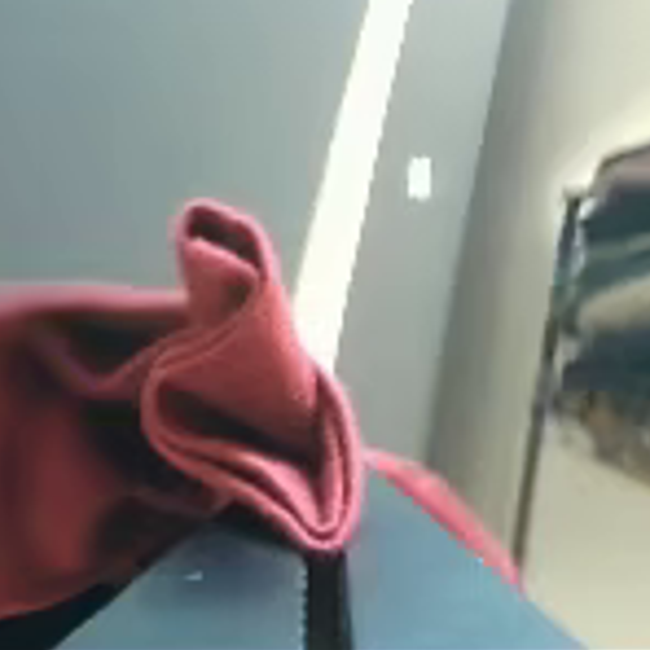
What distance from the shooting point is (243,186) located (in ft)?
1.364

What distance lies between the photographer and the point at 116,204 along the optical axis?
372 mm

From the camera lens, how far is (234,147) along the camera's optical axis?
410 mm

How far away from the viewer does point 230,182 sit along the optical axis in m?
0.411

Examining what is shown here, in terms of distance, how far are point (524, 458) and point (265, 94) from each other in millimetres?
1650

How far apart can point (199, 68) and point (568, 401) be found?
1.468 m

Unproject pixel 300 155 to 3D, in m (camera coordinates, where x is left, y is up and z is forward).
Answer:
(0.010, 0.070, 0.438)

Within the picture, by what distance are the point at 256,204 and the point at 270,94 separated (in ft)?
0.146

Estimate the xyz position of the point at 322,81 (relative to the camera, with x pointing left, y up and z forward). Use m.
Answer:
(0.001, 0.103, 0.443)

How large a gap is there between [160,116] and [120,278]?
6.1cm

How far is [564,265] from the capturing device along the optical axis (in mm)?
1799

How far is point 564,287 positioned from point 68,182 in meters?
1.517

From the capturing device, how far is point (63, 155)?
1.162ft

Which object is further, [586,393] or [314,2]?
[586,393]

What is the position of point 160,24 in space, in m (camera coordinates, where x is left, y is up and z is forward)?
(0.059, 0.109, 0.378)

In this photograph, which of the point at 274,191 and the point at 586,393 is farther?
the point at 586,393

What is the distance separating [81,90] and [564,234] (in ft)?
5.060

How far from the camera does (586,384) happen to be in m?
1.719

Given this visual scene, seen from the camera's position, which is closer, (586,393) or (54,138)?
(54,138)

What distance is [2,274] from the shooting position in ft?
1.118

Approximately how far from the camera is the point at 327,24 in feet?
1.446
